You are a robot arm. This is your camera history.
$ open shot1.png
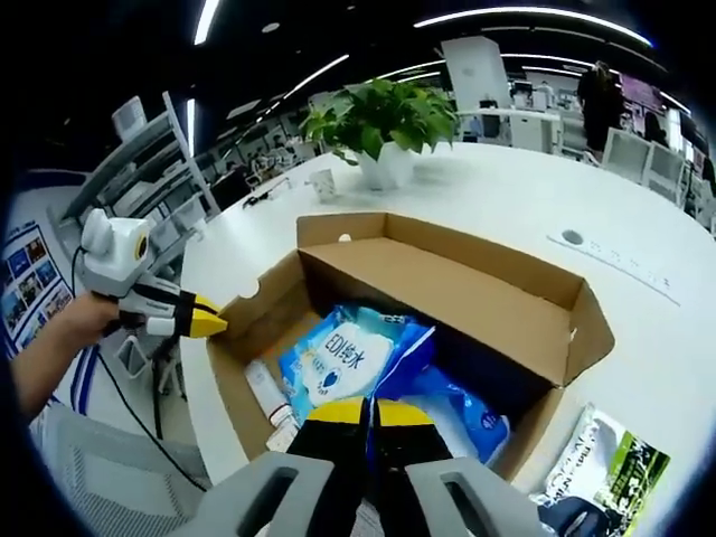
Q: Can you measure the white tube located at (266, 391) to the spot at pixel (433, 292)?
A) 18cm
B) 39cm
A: A)
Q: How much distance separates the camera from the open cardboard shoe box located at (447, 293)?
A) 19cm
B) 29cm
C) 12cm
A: A)
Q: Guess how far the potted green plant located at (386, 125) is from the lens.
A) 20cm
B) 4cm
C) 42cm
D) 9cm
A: C)
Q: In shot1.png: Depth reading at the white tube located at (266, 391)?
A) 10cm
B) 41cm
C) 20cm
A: C)
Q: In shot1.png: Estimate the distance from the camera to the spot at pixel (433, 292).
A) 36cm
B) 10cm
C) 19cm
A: C)
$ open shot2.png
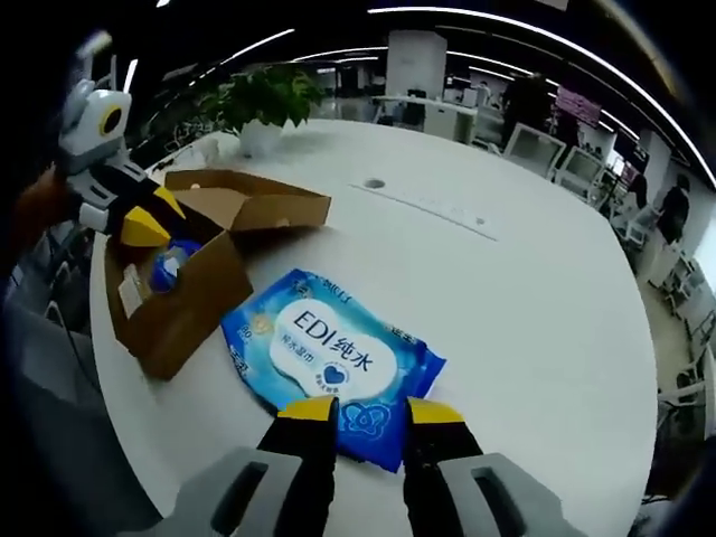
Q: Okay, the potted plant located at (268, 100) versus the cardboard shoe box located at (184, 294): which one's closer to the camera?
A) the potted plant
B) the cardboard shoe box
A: B)
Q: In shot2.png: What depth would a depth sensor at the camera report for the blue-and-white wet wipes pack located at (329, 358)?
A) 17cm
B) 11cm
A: A)
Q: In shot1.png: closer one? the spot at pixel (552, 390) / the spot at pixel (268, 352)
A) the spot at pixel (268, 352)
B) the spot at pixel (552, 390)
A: B)
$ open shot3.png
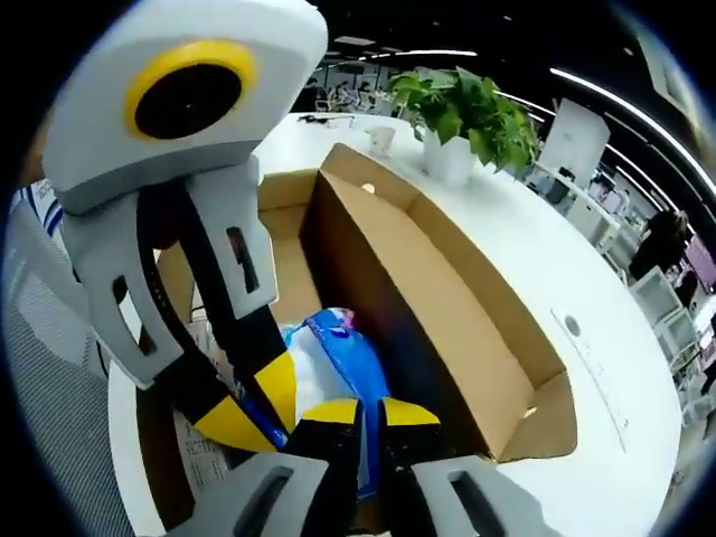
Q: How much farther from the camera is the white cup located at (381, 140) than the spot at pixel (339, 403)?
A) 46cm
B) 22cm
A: A)
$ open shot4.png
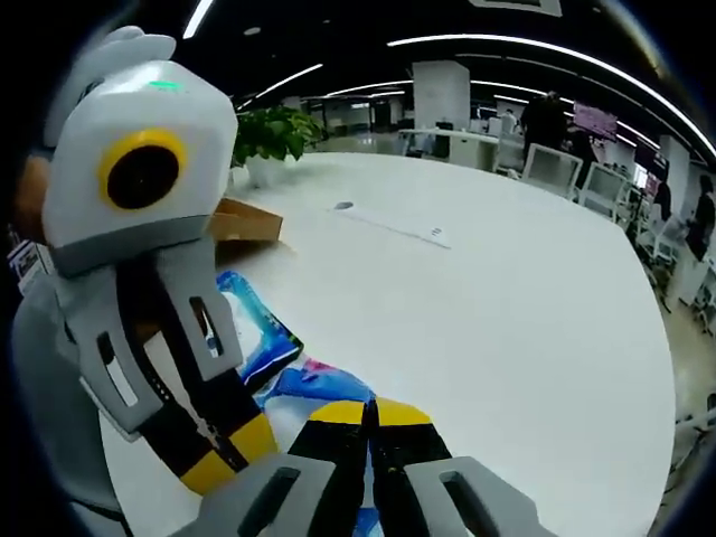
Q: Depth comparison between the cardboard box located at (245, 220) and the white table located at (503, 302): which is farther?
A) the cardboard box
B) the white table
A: A)
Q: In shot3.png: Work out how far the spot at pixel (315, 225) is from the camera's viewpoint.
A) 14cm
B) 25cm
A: B)
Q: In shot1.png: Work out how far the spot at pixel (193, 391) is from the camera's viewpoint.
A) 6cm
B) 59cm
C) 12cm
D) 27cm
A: D)
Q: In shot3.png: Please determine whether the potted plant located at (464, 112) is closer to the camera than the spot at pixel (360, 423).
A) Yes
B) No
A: B)
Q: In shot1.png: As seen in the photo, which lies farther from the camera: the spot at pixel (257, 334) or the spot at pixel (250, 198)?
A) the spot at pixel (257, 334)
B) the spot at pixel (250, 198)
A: B)
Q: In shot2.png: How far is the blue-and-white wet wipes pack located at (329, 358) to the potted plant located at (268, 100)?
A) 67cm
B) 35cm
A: A)
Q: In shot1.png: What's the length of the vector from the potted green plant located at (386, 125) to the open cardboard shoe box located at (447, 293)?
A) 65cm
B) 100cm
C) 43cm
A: C)
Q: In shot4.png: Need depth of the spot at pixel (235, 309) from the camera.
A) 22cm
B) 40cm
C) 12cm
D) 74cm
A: A)
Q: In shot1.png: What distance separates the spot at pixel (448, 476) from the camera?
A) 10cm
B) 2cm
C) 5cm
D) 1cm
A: C)
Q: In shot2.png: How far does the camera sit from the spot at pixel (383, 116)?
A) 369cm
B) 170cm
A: A)
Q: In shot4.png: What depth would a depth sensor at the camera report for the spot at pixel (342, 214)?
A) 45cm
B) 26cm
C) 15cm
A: A)
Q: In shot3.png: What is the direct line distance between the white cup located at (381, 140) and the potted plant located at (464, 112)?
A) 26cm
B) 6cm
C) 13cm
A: A)
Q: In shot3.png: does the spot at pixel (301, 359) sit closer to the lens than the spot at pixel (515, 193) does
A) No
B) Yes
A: B)
